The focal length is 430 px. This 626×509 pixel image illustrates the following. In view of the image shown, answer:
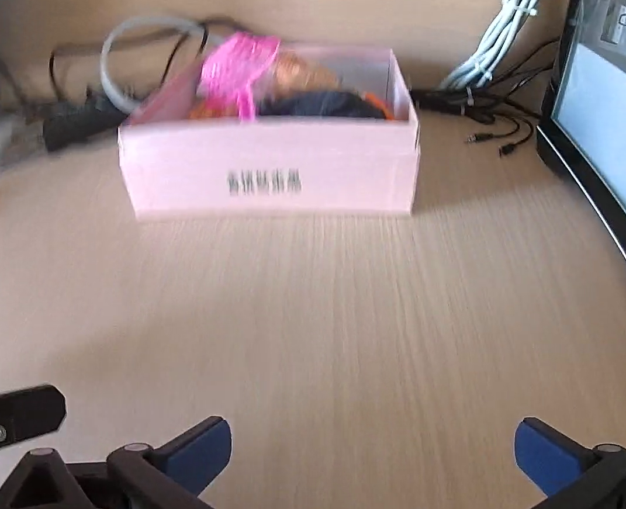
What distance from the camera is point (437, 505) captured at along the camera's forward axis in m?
0.138

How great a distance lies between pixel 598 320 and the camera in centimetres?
20.8

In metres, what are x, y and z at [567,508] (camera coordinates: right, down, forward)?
(0.042, 0.042, 0.056)

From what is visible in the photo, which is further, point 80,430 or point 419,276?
point 419,276

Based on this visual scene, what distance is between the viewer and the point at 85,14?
0.413 m

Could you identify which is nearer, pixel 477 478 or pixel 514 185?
pixel 477 478

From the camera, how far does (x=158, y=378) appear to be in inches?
7.35

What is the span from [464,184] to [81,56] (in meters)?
0.461

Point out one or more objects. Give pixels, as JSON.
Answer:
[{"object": "brush", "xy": [240, 72]}]

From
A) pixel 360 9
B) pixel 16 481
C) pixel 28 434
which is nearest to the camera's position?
pixel 16 481

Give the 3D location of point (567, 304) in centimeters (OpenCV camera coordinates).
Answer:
(14.0, 2.4, 21.6)

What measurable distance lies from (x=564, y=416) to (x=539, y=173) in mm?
237

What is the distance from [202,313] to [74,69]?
17.10 inches

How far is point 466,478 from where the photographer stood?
145mm

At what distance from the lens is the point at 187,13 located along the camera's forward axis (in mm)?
417

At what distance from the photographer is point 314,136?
0.244 metres

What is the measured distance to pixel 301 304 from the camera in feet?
0.709

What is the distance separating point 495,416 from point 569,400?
0.041m
